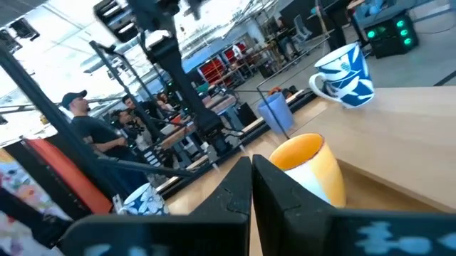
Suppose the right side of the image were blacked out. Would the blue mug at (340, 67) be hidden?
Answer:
Yes.
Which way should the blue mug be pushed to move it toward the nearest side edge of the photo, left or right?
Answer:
Right.
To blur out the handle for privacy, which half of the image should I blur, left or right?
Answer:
Right.
